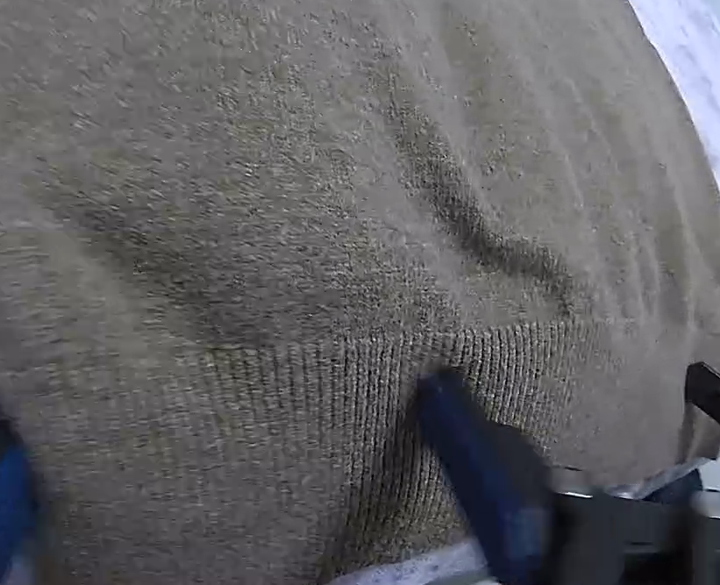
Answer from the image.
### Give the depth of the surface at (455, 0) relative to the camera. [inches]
Around 7.3 inches

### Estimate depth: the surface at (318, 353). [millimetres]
Around 107 millimetres

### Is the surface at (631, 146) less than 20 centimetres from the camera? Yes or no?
No

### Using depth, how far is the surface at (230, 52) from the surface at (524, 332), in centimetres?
Around 10.3 centimetres

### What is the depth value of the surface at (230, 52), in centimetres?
Around 11.0 centimetres

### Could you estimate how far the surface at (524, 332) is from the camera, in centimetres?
Around 14.3 centimetres

